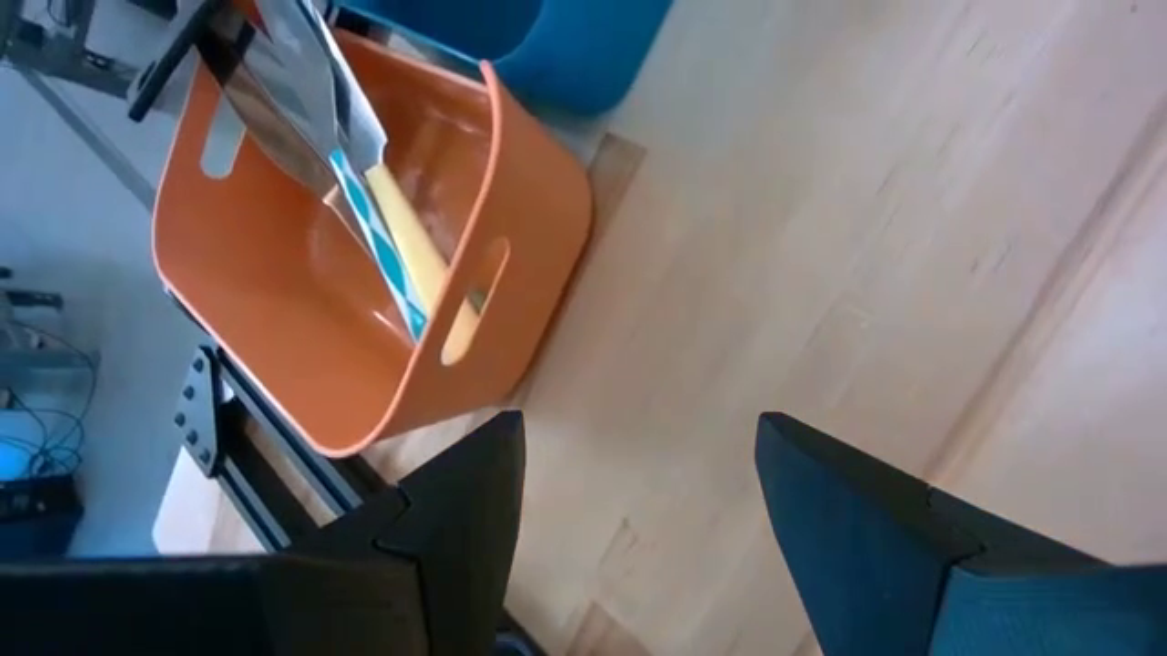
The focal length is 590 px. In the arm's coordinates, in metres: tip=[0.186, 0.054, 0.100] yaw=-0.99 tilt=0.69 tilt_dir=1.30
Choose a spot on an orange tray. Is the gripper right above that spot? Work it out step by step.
Orange tray: at (265, 266)
Where the gripper would land: (769, 429)
Offset right in the image ≈ -0.258 m
Offset up in the image ≈ 0.086 m
Image right, in the arm's axes = (cos(yaw), sin(yaw)) = (cos(-0.99), sin(-0.99)) = (0.549, -0.836)
Image up, in the arm's axes = (-sin(yaw), cos(yaw)) = (0.836, 0.549)
Move = offset right · image right + offset up · image up = -0.258 · (0.549, -0.836) + 0.086 · (0.836, 0.549) = (-0.070, 0.263) m
Goal = tip + move = (0.186, 0.054) + (-0.070, 0.263) = (0.116, 0.317) m
Length of the move = √((-0.070)² + 0.263²) = 0.272 m
Lined up (within 0.02 m)? 0.272 ≥ 0.02, so no
